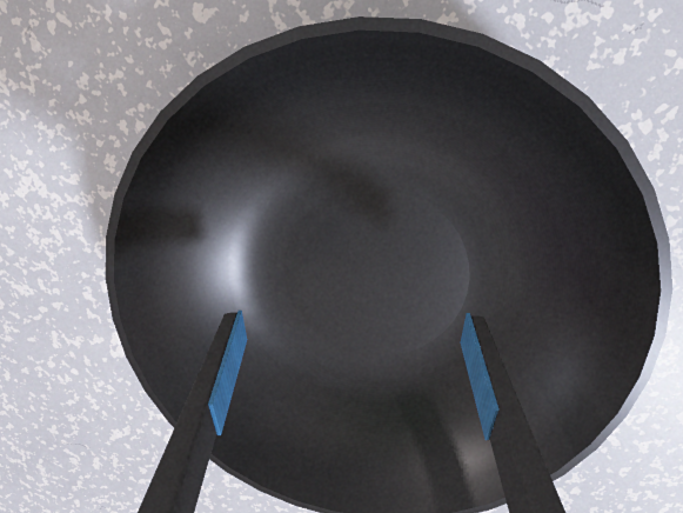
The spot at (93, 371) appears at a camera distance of 22.3 cm.
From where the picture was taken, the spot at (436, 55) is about 11.9 cm away.
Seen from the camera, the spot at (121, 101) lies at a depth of 17.0 cm.
